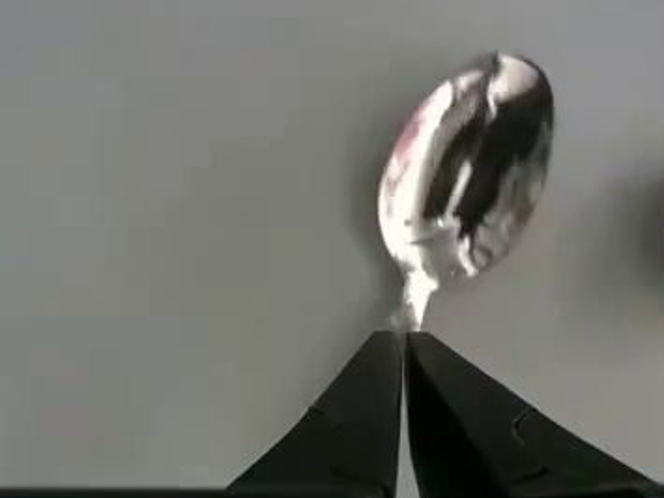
Depth of the surface at 40,429 from the viewer?
A) 233 mm
B) 99 mm
C) 64 mm
D) 152 mm

D

Estimate how far from the lens the surface at 28,10 is.
A) 294 mm
B) 149 mm

B

Give me the depth of the surface at 144,55.
A) 53 mm
B) 152 mm
C) 90 mm

B

